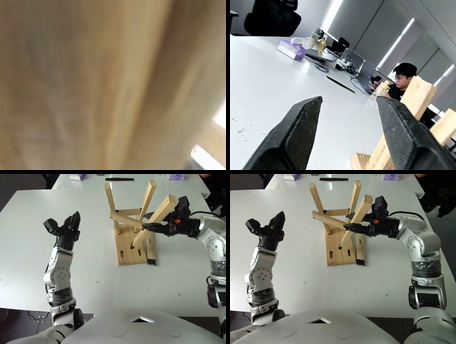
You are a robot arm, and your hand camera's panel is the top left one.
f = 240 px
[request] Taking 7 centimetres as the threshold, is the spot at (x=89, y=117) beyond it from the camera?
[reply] no
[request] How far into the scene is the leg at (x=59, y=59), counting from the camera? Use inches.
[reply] 1.6 inches
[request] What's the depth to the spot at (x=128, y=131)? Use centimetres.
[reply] 5.0 centimetres
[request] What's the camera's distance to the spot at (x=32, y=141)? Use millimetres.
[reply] 46 millimetres
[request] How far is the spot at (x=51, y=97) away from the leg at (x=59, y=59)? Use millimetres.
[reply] 7 millimetres
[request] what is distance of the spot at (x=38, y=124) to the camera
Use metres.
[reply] 0.045 metres
